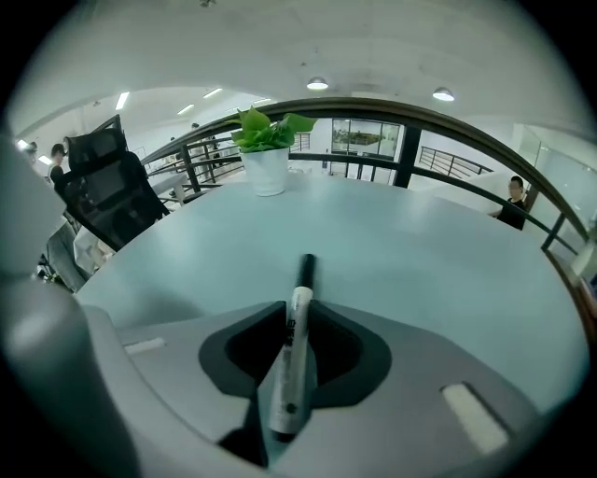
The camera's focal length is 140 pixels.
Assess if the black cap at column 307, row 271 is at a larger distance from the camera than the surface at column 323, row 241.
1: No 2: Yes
1: No
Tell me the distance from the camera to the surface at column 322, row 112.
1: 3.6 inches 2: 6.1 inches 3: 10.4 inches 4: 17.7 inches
4: 17.7 inches
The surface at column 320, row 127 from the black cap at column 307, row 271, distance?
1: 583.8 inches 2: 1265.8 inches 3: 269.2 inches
3: 269.2 inches
